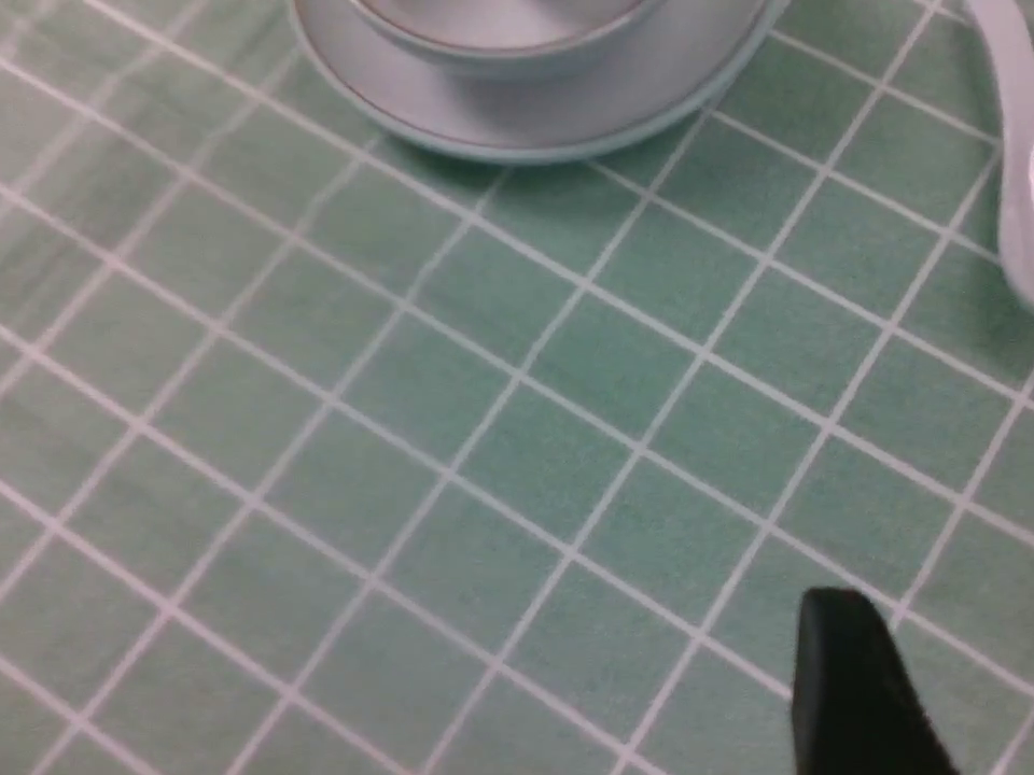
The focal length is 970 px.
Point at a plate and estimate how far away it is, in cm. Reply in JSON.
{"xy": [547, 120], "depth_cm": 33.6}
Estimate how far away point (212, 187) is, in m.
0.350
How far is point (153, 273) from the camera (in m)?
0.340
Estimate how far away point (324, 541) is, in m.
0.312
